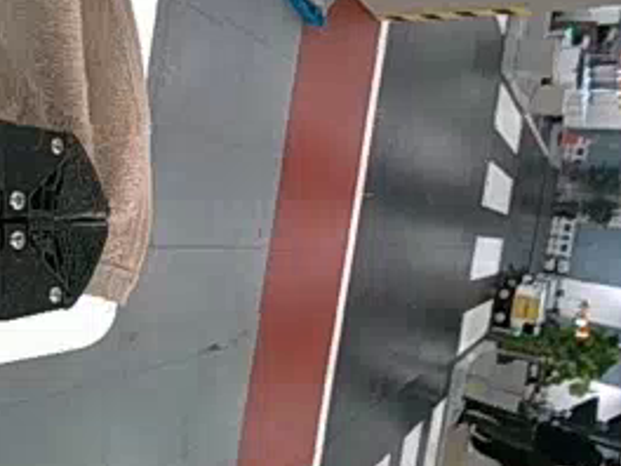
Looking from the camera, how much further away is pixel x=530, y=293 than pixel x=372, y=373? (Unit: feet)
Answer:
about 14.0 ft
